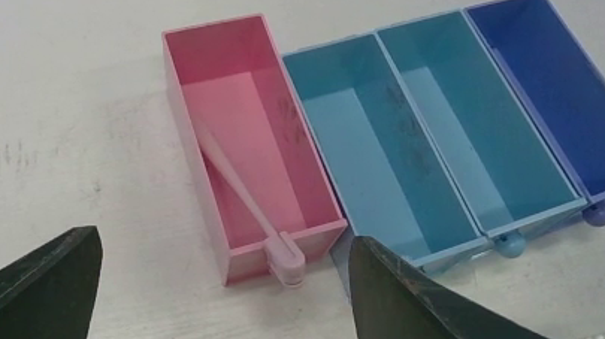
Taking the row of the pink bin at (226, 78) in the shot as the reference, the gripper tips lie below it.
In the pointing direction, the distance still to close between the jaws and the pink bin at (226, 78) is 27.6 cm.
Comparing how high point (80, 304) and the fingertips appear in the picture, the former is lower.
